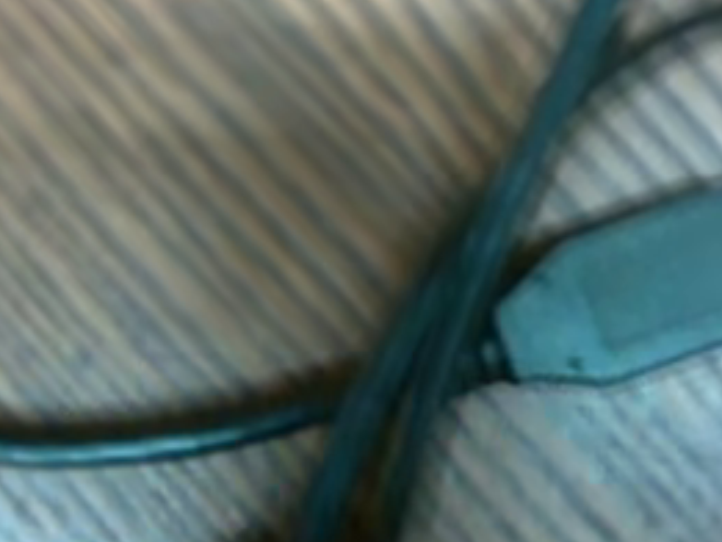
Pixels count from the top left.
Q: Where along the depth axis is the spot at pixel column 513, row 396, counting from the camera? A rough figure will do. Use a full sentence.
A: The distance from the camera to the spot at pixel column 513, row 396 comes out to 10 centimetres.
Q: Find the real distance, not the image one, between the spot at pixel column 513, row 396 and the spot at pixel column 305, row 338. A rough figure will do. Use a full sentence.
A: A string stretched from the spot at pixel column 513, row 396 to the spot at pixel column 305, row 338 would measure 2 centimetres.
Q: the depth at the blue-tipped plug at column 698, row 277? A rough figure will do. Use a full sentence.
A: From where the picture was taken, the blue-tipped plug at column 698, row 277 is about 9 centimetres away.
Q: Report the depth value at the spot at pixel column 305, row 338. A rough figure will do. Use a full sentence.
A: In this image, the depth of the spot at pixel column 305, row 338 is roughly 10 centimetres.
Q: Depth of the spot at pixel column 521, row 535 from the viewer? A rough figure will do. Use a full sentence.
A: The estimated depth of the spot at pixel column 521, row 535 from the camera is 10 centimetres.
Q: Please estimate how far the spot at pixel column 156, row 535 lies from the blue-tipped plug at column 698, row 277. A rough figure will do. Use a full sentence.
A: The vector from the spot at pixel column 156, row 535 to the blue-tipped plug at column 698, row 277 has a length of 6 centimetres.
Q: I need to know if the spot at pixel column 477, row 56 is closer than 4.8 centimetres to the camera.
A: No
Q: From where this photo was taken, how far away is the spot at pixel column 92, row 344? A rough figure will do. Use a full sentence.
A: The picture puts the spot at pixel column 92, row 344 at a depth of 10 centimetres.
